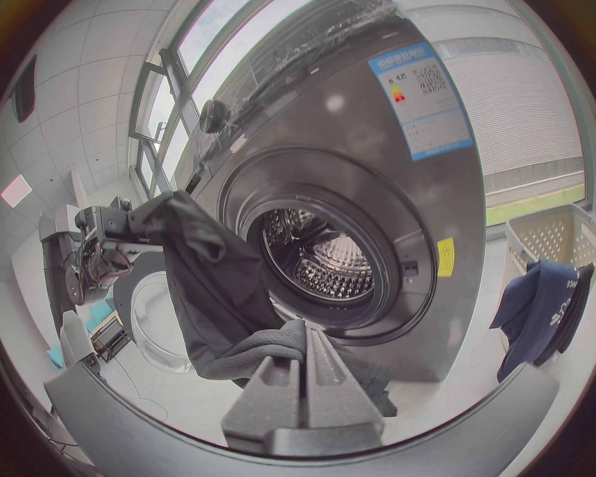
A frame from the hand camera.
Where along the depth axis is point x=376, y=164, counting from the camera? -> 15 centimetres.
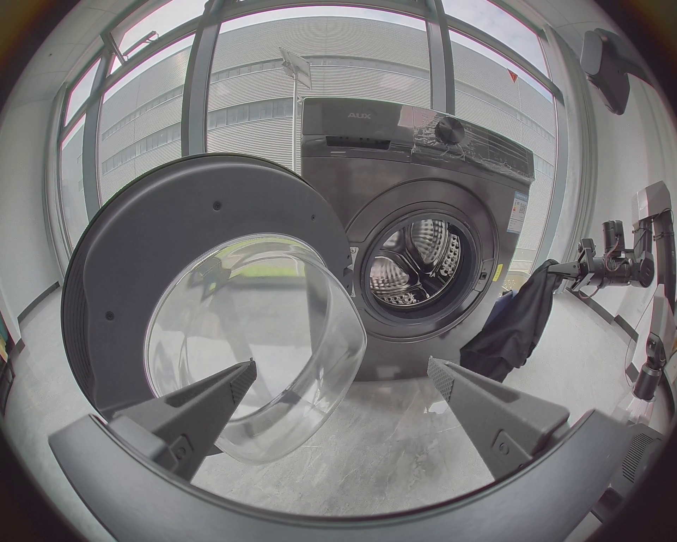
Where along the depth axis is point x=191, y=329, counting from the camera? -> 14 centimetres.
